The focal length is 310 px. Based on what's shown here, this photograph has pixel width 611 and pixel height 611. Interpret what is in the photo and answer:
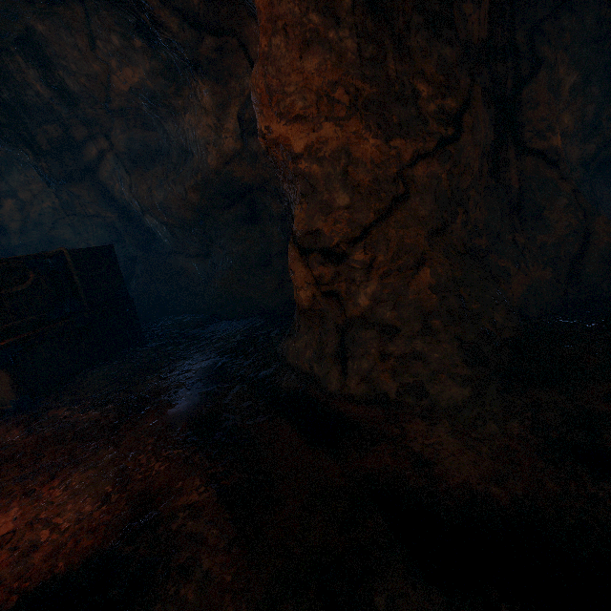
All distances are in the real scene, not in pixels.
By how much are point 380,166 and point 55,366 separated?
445 cm

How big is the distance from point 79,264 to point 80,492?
3.47m

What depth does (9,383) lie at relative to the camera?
3379mm

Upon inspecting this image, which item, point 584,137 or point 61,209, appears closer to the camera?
point 584,137

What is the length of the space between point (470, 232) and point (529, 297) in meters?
1.04

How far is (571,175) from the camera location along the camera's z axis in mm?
5074

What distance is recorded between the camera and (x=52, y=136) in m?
6.25

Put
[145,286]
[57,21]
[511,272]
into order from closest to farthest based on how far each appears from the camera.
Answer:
[511,272], [57,21], [145,286]

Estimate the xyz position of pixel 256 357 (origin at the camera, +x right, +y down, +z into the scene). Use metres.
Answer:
(-0.61, 0.64, 3.77)

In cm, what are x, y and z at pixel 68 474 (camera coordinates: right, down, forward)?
(-178, 126, 229)

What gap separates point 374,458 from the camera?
193 centimetres

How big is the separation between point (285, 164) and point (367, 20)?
1200 mm

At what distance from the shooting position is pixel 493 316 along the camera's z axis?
2498 mm

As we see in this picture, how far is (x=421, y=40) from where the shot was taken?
8.37 feet

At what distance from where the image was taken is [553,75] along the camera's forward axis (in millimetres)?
3762

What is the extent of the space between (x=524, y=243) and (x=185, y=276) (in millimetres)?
6275

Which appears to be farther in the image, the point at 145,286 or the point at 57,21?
the point at 145,286

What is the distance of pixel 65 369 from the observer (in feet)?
13.1

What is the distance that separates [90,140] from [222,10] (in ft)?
14.7

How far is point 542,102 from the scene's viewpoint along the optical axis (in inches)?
143

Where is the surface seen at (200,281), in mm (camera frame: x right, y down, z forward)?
(-2295, -534, 6707)

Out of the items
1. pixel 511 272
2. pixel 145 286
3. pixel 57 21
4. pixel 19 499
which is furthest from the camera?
pixel 145 286

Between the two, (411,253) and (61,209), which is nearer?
(411,253)
